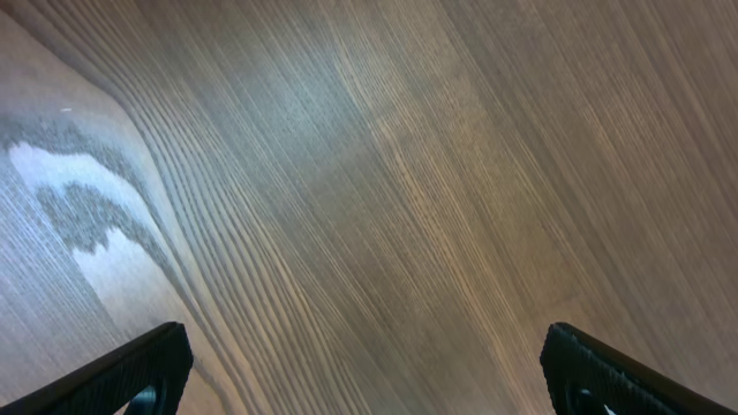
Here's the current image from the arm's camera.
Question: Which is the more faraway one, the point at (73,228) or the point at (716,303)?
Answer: The point at (716,303)

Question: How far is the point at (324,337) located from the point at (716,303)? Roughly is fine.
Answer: 383 mm

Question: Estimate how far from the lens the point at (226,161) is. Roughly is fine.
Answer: 313 mm

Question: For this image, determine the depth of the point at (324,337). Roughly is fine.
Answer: 329 mm

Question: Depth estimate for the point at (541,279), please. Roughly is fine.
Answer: 346 mm

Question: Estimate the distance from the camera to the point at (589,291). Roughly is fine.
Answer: 351 mm

